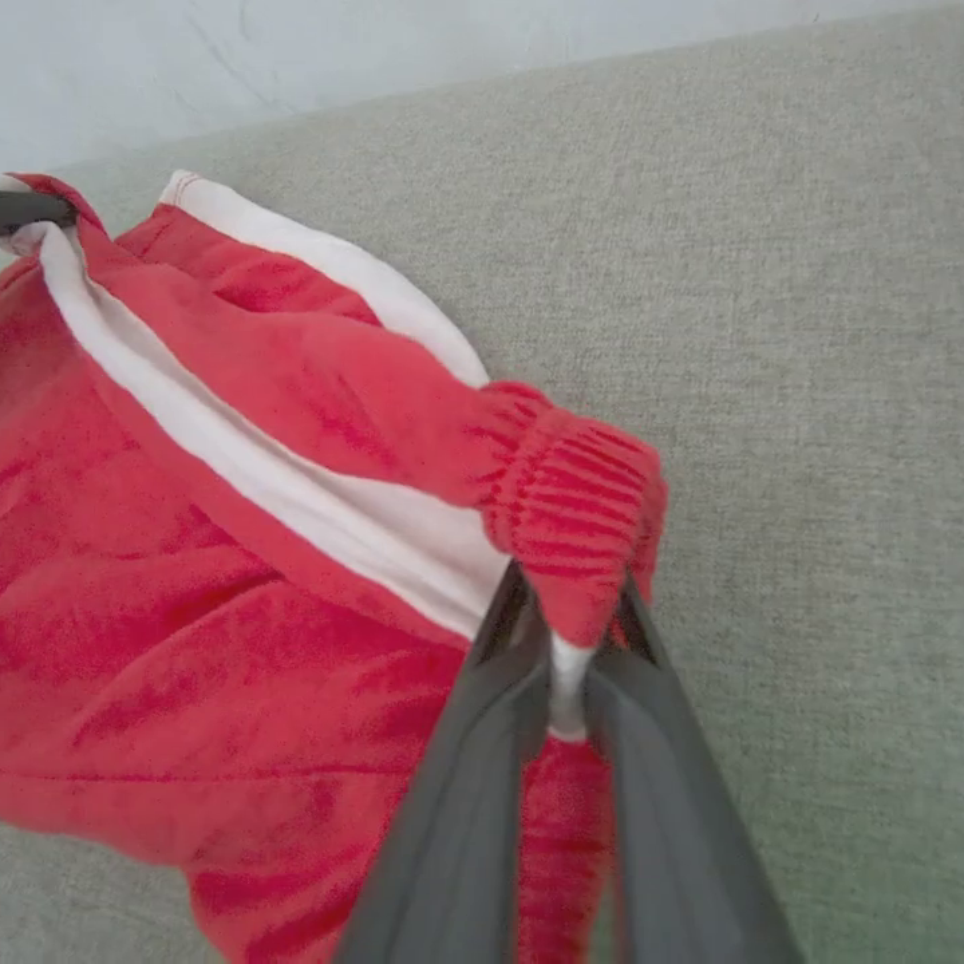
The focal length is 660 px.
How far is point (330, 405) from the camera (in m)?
0.152
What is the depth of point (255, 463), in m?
0.150
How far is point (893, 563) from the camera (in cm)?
12.8
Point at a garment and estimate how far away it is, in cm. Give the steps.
Pixel: (196, 479)
Opposite edges: (14, 823), (395, 272)
Size in the image = √((395 − 14)² + (823 − 272)²) = 670 px
True size ≈ 16.2 cm
Distance = focal length × true size / size in the image = 660 × 16.2 / 670 = 16.0 cm
